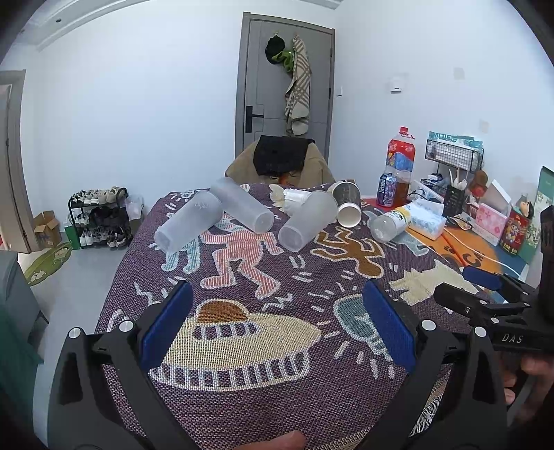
[INFO] depth of the spot at pixel (241, 77): 150 cm
[INFO] the spot at pixel (367, 206)/the spot at pixel (236, 102) closer to camera: the spot at pixel (367, 206)
[INFO] shallower of the spot at pixel (345, 335) and the spot at pixel (185, 223): the spot at pixel (345, 335)
[INFO] the spot at pixel (197, 94) to the spot at pixel (276, 260) depth separation: 108 cm
